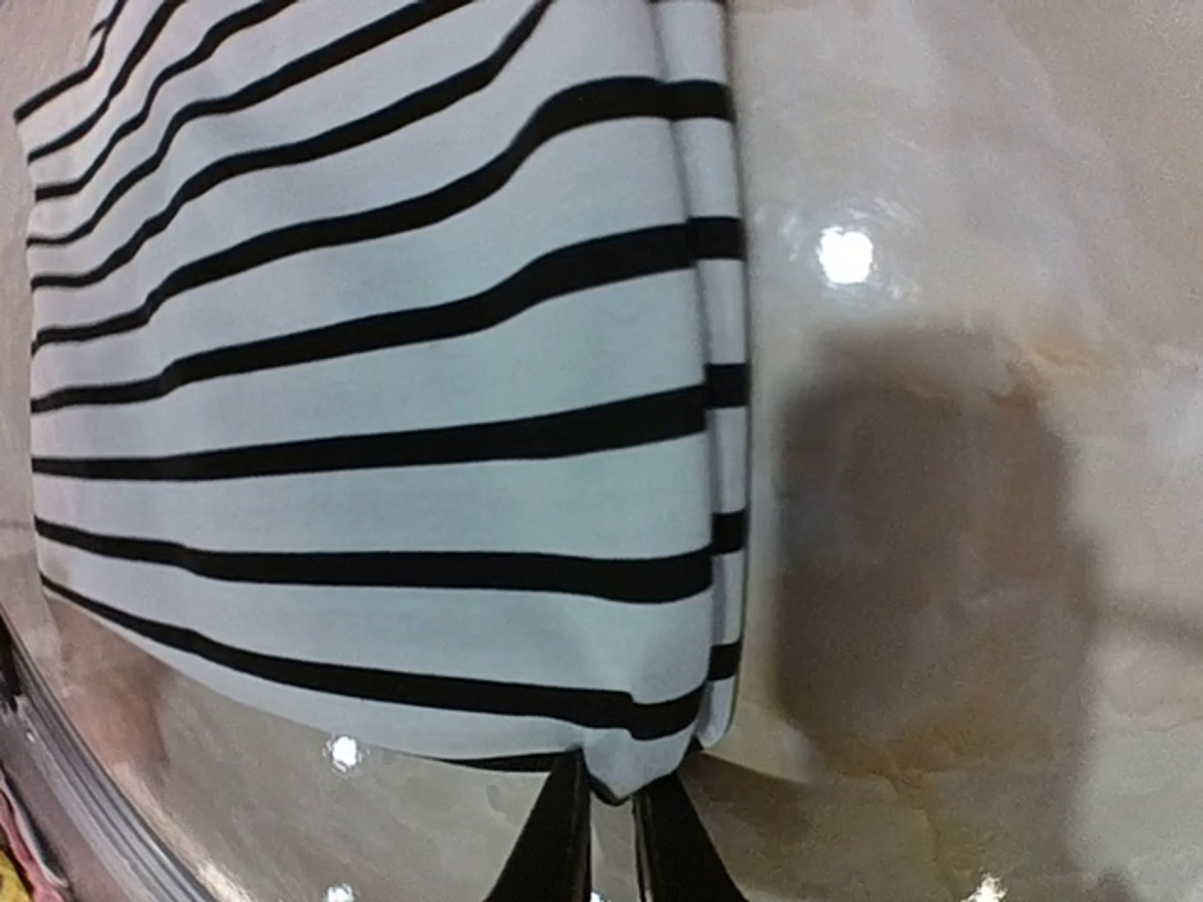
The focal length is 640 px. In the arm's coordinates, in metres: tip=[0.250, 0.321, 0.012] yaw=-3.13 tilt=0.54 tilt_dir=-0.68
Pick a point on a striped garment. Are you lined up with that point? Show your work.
Striped garment: pixel (386, 267)
Where the gripper would land: (612, 778)
Offset right in the picture ≈ -0.035 m
Offset up in the picture ≈ 0.081 m
Picture right, in the arm's axes = (cos(yaw), sin(yaw)) = (cos(-3.13), sin(-3.13)) = (-1.000, -0.012)
Picture up, in the arm's axes = (-sin(yaw), cos(yaw)) = (0.012, -1.000)
Move = offset right × picture right + offset up × picture up = -0.035 × (-1.000, -0.012) + 0.081 × (0.012, -1.000) = (0.036, -0.081) m
New position = tip + move = (0.250, 0.321) + (0.036, -0.081) = (0.286, 0.240) m
Distance to move = √(0.036² + (-0.081)²) = 0.089 m
Lined up (within 0.02 m)? 0.089 ≥ 0.02, so no
